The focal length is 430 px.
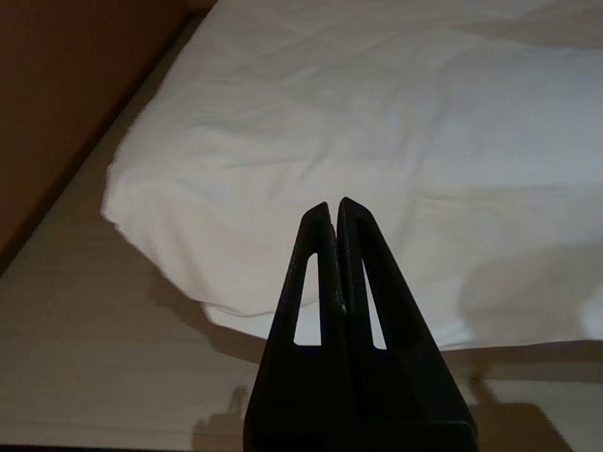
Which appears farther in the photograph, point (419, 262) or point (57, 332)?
point (57, 332)

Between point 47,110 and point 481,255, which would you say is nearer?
point 481,255

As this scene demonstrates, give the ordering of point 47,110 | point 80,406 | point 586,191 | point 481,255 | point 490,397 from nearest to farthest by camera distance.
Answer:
point 586,191, point 481,255, point 490,397, point 80,406, point 47,110

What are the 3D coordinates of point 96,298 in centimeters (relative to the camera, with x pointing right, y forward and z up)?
(-50.5, 104.0, -17.9)

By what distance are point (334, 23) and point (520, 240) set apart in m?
0.410

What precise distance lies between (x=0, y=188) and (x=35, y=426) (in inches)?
26.51

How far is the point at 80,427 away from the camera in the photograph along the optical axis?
2.691 feet

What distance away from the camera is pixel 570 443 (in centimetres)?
68.7

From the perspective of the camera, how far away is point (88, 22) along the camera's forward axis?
1542 millimetres

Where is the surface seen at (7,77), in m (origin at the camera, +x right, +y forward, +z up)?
(-0.829, 1.197, 0.418)

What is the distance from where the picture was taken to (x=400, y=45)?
55.3cm

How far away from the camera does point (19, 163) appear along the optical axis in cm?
122.6

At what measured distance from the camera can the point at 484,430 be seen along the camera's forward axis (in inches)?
28.35

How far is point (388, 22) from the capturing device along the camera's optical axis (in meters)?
0.612

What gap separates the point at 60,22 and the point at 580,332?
1.646 meters

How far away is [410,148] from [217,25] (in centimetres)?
45.7

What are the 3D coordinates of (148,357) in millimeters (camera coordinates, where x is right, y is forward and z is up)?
(-329, 907, -283)

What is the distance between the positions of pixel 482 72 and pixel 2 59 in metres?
1.286

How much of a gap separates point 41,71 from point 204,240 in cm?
117.9

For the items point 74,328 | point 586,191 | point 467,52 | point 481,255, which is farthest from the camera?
point 74,328

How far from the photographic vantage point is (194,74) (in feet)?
1.884

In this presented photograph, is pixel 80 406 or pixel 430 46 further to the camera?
pixel 80 406

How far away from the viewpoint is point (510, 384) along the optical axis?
759 mm
